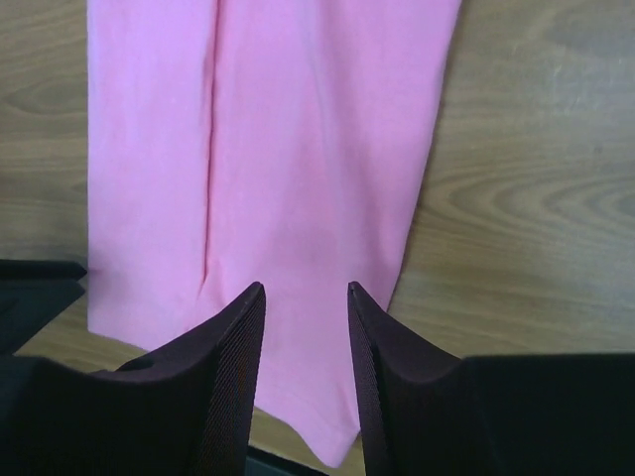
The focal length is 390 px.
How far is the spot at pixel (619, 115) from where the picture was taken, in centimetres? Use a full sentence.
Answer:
The spot at pixel (619, 115) has a depth from the camera of 15.1cm.
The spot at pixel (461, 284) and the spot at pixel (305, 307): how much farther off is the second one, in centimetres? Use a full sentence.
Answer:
The depth gap between the spot at pixel (461, 284) and the farther spot at pixel (305, 307) is 4.0cm.
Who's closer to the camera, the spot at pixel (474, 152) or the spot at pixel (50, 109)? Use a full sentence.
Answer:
Measured from the camera, the closer of the spot at pixel (474, 152) and the spot at pixel (50, 109) is the spot at pixel (474, 152).
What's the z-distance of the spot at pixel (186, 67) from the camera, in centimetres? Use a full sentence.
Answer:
The spot at pixel (186, 67) is at a depth of 22.8cm.
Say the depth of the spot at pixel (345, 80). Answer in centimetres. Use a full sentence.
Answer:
The range from the camera to the spot at pixel (345, 80) is 19.1cm.
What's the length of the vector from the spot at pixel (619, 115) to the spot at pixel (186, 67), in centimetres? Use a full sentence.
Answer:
The estimated distance from the spot at pixel (186, 67) to the spot at pixel (619, 115) is 21.8cm.
